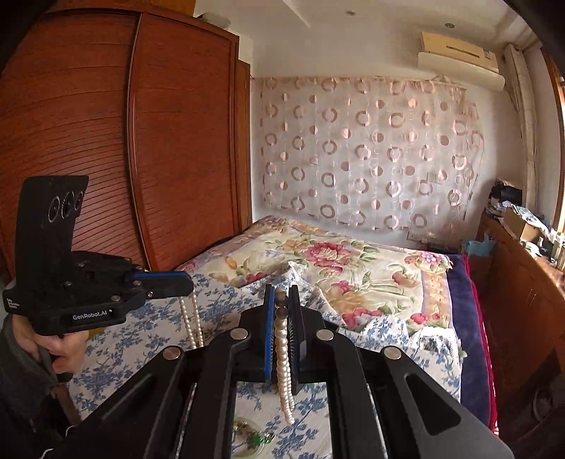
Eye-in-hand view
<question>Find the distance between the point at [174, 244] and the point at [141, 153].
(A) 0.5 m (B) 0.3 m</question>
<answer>A</answer>
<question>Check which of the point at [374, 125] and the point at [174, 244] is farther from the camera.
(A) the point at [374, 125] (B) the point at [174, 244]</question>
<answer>A</answer>
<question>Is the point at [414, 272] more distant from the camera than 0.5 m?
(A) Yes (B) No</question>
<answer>A</answer>
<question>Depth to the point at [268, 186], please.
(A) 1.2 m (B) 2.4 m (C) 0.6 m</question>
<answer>B</answer>
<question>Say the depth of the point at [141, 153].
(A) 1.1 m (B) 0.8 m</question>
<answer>B</answer>
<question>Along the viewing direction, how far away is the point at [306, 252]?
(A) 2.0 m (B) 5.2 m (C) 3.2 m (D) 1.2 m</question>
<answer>D</answer>
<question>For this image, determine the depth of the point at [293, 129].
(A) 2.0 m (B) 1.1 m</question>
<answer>A</answer>
